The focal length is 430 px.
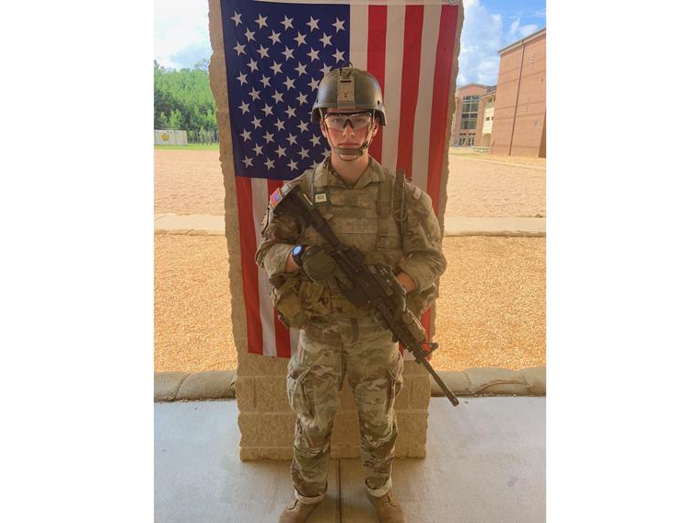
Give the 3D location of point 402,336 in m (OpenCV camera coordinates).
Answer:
(0.31, 0.43, 2.44)

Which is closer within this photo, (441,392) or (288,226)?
(288,226)

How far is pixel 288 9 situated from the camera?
289 centimetres

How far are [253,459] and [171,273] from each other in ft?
17.6

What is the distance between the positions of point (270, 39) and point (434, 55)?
112 cm

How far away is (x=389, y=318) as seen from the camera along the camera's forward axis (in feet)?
7.87

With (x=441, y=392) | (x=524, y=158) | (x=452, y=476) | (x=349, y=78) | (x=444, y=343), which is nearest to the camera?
(x=349, y=78)

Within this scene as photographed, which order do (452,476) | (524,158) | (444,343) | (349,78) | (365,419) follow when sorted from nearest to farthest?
1. (349,78)
2. (365,419)
3. (452,476)
4. (444,343)
5. (524,158)

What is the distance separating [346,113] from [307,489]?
2.37 meters

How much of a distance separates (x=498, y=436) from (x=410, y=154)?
2.56 m

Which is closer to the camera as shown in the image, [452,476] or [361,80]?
[361,80]

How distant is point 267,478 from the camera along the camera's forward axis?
10.9 feet

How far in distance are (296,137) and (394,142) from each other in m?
0.70

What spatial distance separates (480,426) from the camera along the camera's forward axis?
12.8ft

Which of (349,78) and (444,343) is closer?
(349,78)

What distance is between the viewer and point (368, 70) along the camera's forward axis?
2.97 metres

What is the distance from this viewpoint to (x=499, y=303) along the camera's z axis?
7156 millimetres

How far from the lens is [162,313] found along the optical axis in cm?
656

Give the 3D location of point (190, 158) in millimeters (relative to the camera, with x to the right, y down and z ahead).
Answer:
(-6198, -4019, 16864)

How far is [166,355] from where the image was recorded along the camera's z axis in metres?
5.48

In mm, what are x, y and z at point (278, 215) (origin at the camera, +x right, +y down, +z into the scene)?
(-393, -256, 2417)

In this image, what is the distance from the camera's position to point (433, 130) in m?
3.07

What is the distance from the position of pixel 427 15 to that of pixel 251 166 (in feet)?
5.18
